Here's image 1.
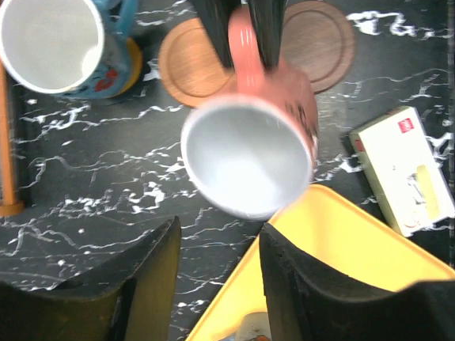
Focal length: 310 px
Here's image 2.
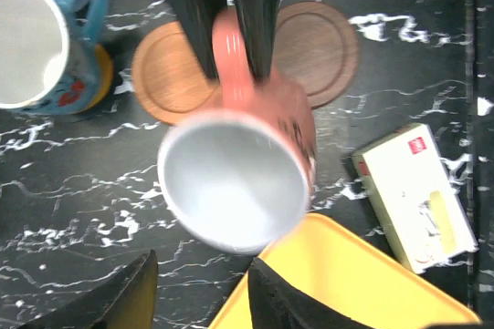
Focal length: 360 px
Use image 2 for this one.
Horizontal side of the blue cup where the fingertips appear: right
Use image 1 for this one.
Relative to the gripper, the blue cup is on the left.
